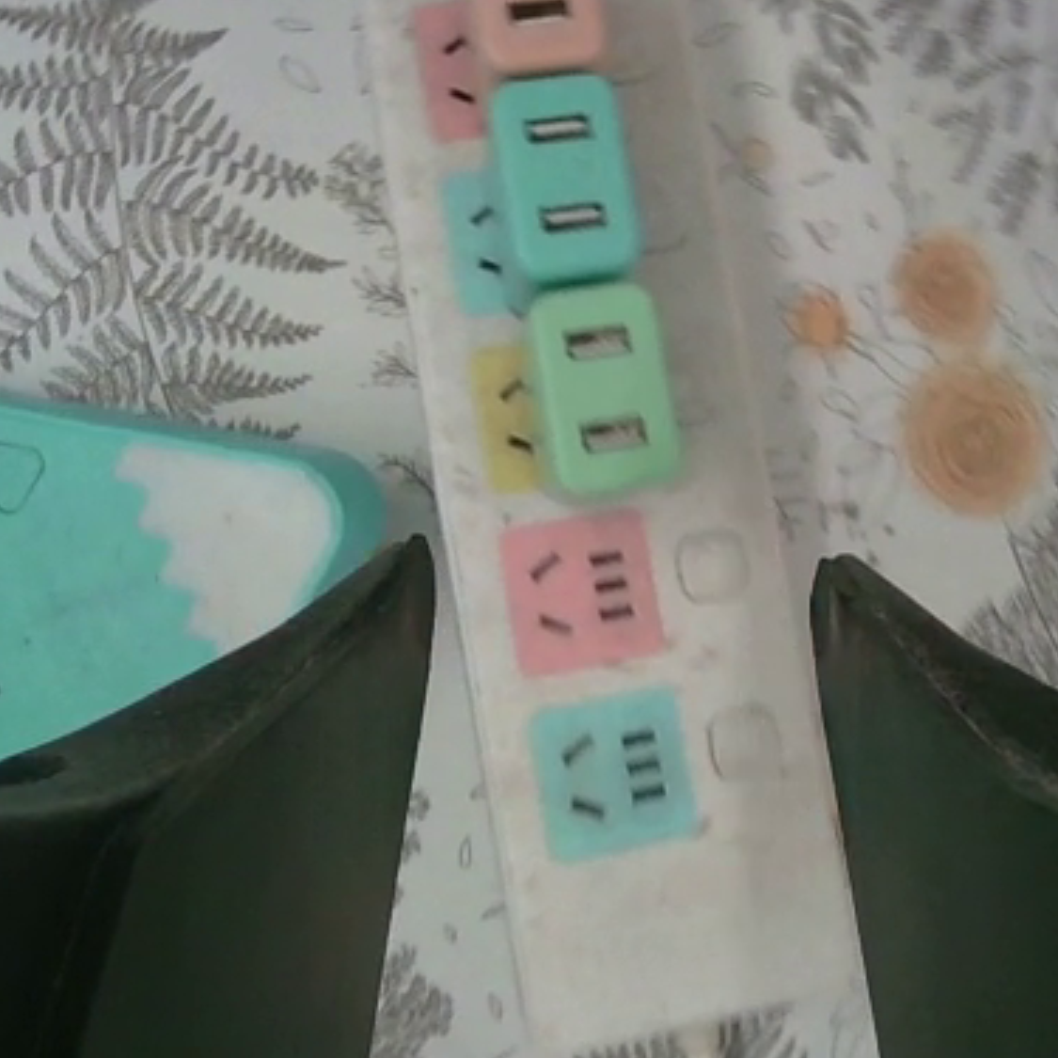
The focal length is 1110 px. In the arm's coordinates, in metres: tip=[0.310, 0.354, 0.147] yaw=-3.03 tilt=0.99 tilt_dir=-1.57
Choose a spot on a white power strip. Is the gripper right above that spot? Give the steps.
White power strip: pixel (751, 890)
Going straight down, the gripper lands at: (554, 569)
Error right in the image ≈ 0.046 m
Error up in the image ≈ -0.073 m
Image right, in the arm's axes = (cos(yaw), sin(yaw)) = (cos(-3.03), sin(-3.03)) = (-0.994, -0.111)
Image up, in the arm's axes = (-sin(yaw), cos(yaw)) = (0.111, -0.994)
Move = error right × image right + error up × image up = 0.046 × (-0.994, -0.111) + (-0.073) × (0.111, -0.994) = (-0.054, 0.067) m
New position = tip + move = (0.310, 0.354) + (-0.054, 0.067) = (0.256, 0.421) m
Length of the move = √((-0.054)² + 0.067²) = 0.086 m
Lined up (within 0.02 m)? 0.086 ≥ 0.02, so no
